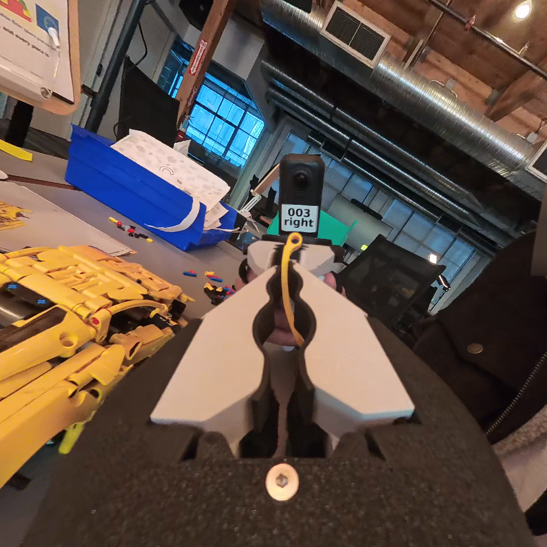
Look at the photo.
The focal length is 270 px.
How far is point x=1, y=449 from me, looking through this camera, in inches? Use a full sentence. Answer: The z-distance from the camera to point x=1, y=449 is 4 in.
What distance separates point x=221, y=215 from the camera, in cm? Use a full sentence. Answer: The z-distance from the camera to point x=221, y=215 is 67 cm.
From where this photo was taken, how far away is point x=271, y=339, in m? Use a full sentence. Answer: Along the camera's viewing axis, point x=271, y=339 is 0.27 m out.
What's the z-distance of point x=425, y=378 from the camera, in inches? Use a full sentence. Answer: Point x=425, y=378 appears at a camera distance of 3 in.
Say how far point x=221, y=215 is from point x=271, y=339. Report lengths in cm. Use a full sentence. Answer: As the crow flies, point x=221, y=215 to point x=271, y=339 is 46 cm.
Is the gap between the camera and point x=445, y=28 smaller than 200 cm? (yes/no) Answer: no
